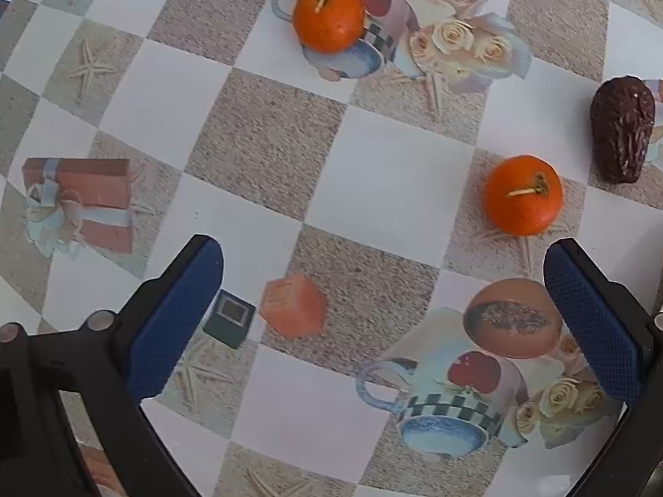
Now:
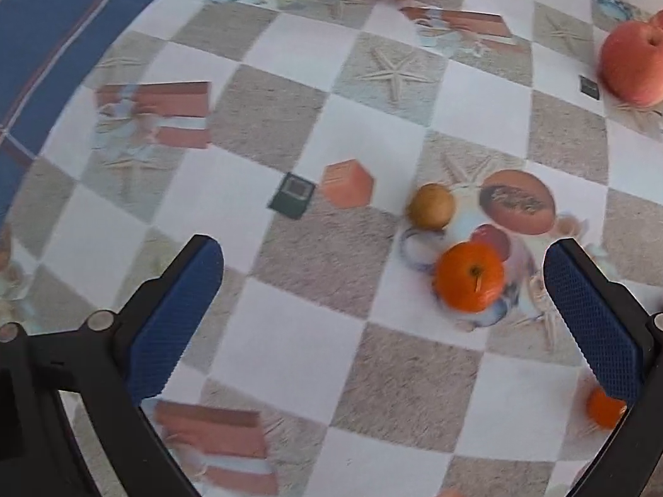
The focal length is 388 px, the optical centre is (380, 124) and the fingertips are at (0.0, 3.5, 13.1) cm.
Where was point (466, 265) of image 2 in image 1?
out of view
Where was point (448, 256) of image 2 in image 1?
out of view
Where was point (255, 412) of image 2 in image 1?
[126, 160]
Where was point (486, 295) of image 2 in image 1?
[338, 30]
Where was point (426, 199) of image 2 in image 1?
out of view
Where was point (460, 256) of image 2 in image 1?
out of view
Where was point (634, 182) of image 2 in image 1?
out of view
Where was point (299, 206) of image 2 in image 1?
out of view
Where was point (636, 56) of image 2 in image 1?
out of view
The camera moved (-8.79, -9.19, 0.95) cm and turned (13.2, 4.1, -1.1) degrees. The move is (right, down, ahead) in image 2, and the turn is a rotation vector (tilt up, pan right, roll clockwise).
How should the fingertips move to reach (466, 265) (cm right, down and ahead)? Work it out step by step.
In image 1: out of view, so can't triangulate
Estimated depth ≈ 18.1 cm
Right of the camera ≈ 4.3 cm
Down from the camera ≈ 7.0 cm
Offset = (right, down, depth) - fingertips = (4.3, 7.0, 18.1) - (0.0, 3.5, 13.1) = (4.3, 3.5, 5.0) cm
If I closed now, would that point be between the fingertips? no
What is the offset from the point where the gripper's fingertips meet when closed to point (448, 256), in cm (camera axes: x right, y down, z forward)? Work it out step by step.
In image 1: out of view, so can't triangulate
Estimated depth ≈ 18.9 cm
Right of the camera ≈ 3.5 cm
Down from the camera ≈ 6.8 cm
Offset = (right, down, depth) - fingertips = (3.5, 6.8, 18.9) - (0.0, 3.5, 13.1) = (3.5, 3.3, 5.8) cm
If I closed now, would that point be between the fingertips? no
